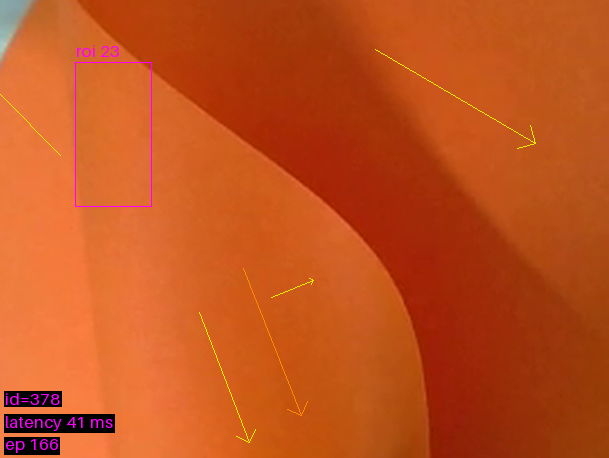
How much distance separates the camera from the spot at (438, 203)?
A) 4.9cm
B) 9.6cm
B)

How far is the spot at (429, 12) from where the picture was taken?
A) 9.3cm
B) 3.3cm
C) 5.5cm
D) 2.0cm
A)

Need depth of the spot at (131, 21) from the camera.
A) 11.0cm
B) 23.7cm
A)

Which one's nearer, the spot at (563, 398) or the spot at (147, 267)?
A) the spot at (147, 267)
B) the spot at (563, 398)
B)

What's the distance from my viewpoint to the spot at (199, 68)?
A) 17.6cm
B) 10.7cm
B)

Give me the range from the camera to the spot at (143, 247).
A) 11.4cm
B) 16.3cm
A)

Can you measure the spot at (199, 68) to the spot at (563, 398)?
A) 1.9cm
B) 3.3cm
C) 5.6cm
C)

